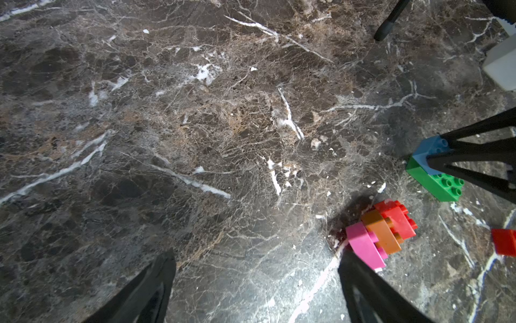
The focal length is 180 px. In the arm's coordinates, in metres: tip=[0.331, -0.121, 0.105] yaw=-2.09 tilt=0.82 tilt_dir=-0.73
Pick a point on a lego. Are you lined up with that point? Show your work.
Lego: at (434, 145)
Spot straight below the gripper: (234, 242)
Error right in the picture ≈ 0.233 m
Error up in the picture ≈ 0.098 m
Picture right, in the arm's axes = (cos(yaw), sin(yaw)) = (cos(-2.09), sin(-2.09)) = (-0.496, -0.868)
Picture up, in the arm's axes = (-sin(yaw), cos(yaw)) = (0.868, -0.496)
Move = error right * picture right + error up * picture up = 0.233 * (-0.496, -0.868) + 0.098 * (0.868, -0.496) = (-0.031, -0.251) m
Target = tip + move = (0.331, -0.121) + (-0.031, -0.251) = (0.300, -0.372) m
Distance to move = sqrt((-0.031)^2 + (-0.251)^2) = 0.253 m
Lined up (within 0.02 m)? 0.253 >= 0.02, so no
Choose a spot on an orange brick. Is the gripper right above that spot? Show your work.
Orange brick: at (377, 224)
Spot straight below the gripper: (234, 242)
Error right in the picture ≈ 0.142 m
Error up in the picture ≈ 0.013 m
Picture right, in the arm's axes = (cos(yaw), sin(yaw)) = (cos(-2.09), sin(-2.09)) = (-0.496, -0.868)
Picture up, in the arm's axes = (-sin(yaw), cos(yaw)) = (0.868, -0.496)
Move = error right * picture right + error up * picture up = 0.142 * (-0.496, -0.868) + 0.013 * (0.868, -0.496) = (-0.059, -0.130) m
Target = tip + move = (0.331, -0.121) + (-0.059, -0.130) = (0.272, -0.251) m
Distance to move = sqrt((-0.059)^2 + (-0.130)^2) = 0.143 m
Lined up (within 0.02 m)? 0.143 >= 0.02, so no
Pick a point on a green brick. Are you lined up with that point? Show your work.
Green brick: at (443, 185)
Spot straight below the gripper: (234, 242)
Error right in the picture ≈ 0.266 m
Error up in the picture ≈ 0.057 m
Picture right, in the arm's axes = (cos(yaw), sin(yaw)) = (cos(-2.09), sin(-2.09)) = (-0.496, -0.868)
Picture up, in the arm's axes = (-sin(yaw), cos(yaw)) = (0.868, -0.496)
Move = error right * picture right + error up * picture up = 0.266 * (-0.496, -0.868) + 0.057 * (0.868, -0.496) = (-0.082, -0.259) m
Target = tip + move = (0.331, -0.121) + (-0.082, -0.259) = (0.249, -0.380) m
Distance to move = sqrt((-0.082)^2 + (-0.259)^2) = 0.272 m
Lined up (within 0.02 m)? 0.272 >= 0.02, so no
